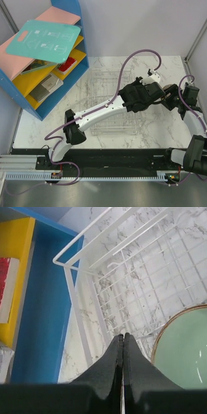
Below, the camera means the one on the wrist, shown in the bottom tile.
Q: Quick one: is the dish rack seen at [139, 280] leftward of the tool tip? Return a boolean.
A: False
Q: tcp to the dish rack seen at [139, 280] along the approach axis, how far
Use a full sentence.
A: Along the gripper's pointing direction, the dish rack seen at [139, 280] lies ahead of the fingertips by 27.0 cm.
